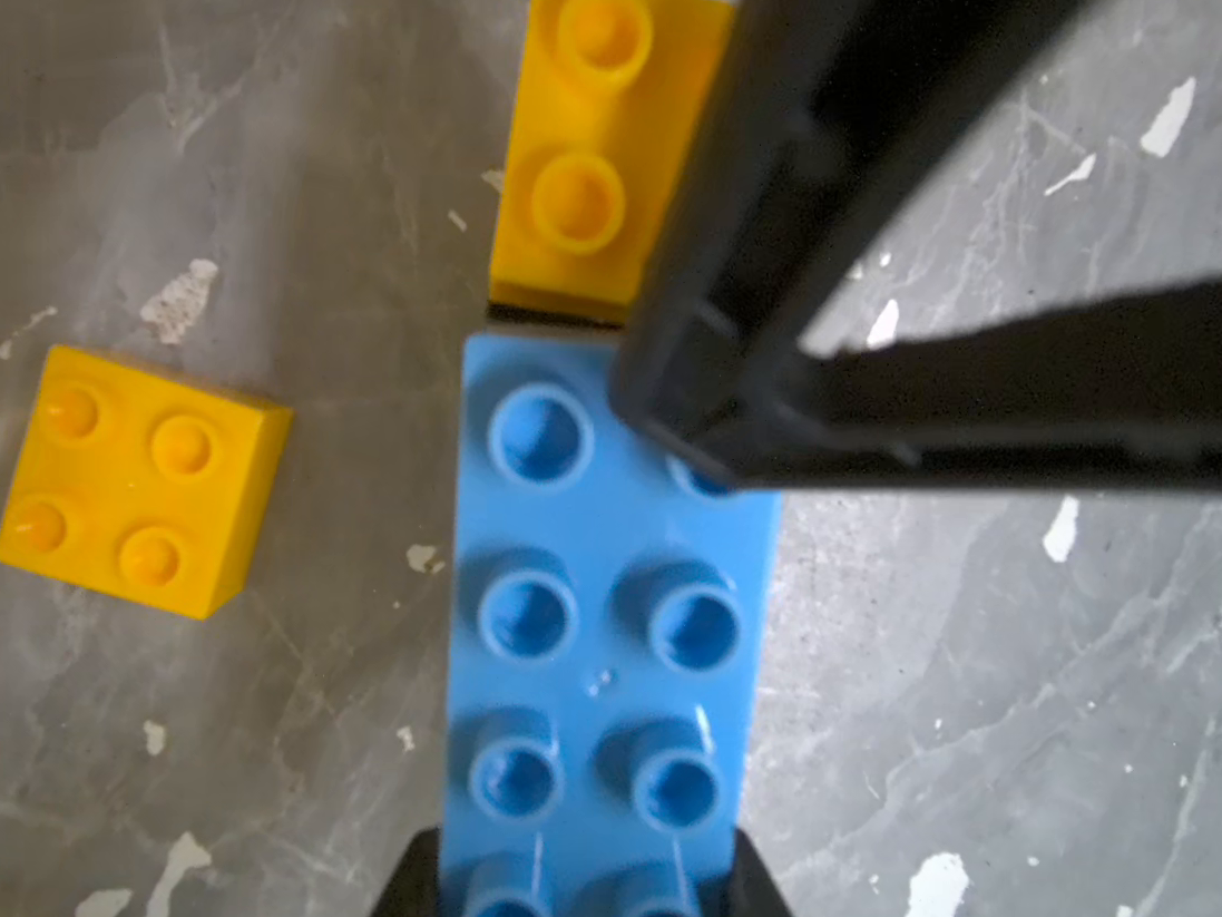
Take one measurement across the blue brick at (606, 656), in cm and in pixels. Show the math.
Physical size ≈ 3.1 cm
Opposite edges: (450, 648), (756, 664)
Apparent size = √((756 − 450)² + (664 − 648)²) = 306 px
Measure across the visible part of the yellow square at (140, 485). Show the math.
Physical size ≈ 3.1 cm
Opposite edges: (111, 593), (170, 380)
Apparent size = √((170 − 111)² + (593 − 380)²) = 221 px
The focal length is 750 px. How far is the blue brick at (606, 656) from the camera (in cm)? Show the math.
Depth = focal length × physical size / apparent size = 750 × 3.1 / 306 = 7.6 cm
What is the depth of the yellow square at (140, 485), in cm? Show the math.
Depth = focal length × physical size / apparent size = 750 × 3.1 / 221 = 10.5 cm
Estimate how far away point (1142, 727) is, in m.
0.15
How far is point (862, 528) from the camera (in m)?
0.14
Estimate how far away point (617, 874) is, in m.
0.08
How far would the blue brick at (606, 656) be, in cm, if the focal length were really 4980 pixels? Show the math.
Depth = focal length × physical size / apparent size = 4980 × 3.1 / 306 = 50.5 cm
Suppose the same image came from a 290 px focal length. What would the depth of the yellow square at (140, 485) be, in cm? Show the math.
Depth = focal length × physical size / apparent size = 290 × 3.1 / 221 = 4.1 cm
